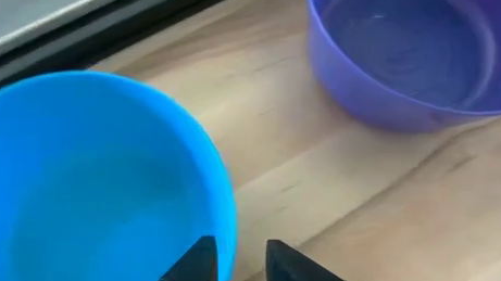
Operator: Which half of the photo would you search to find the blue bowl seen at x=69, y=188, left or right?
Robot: Left
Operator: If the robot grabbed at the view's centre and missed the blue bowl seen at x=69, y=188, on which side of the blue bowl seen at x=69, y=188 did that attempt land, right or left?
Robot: Right
